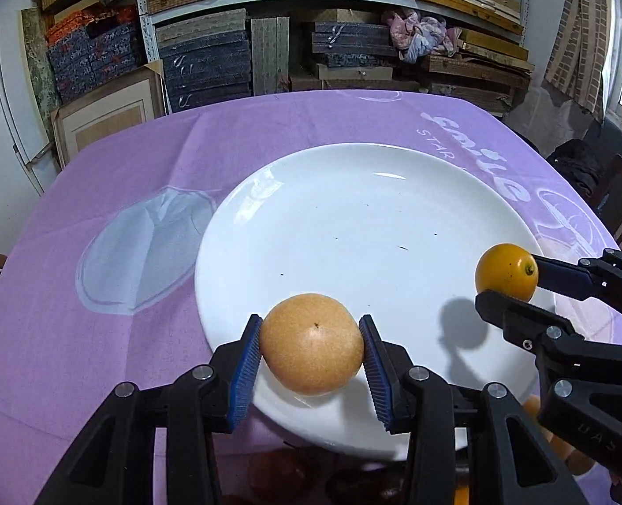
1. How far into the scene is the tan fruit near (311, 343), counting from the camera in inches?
about 3.7 inches
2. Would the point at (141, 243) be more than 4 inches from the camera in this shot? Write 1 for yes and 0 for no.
1
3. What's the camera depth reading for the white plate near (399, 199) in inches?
about 9.4 inches
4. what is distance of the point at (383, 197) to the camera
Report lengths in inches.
about 9.5 inches
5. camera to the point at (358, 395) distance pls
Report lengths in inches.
about 5.1 inches
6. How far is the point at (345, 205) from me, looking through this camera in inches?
about 9.2 inches
